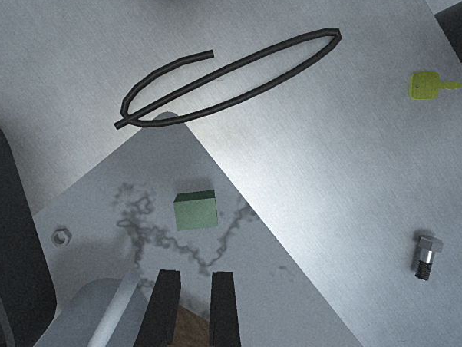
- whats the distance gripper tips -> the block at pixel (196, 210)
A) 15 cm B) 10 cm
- B) 10 cm
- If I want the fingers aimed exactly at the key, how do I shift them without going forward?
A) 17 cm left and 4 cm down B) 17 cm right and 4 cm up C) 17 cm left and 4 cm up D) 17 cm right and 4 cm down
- B) 17 cm right and 4 cm up
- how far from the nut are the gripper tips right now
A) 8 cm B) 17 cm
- B) 17 cm
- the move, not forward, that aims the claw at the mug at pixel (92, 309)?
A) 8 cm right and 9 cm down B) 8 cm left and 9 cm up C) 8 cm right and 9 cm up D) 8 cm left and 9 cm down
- D) 8 cm left and 9 cm down
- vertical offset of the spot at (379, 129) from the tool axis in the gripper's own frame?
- 1 cm up
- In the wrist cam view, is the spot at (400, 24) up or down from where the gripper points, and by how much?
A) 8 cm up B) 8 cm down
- A) 8 cm up
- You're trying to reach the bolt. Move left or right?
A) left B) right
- B) right
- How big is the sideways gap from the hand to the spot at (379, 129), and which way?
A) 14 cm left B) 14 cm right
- B) 14 cm right
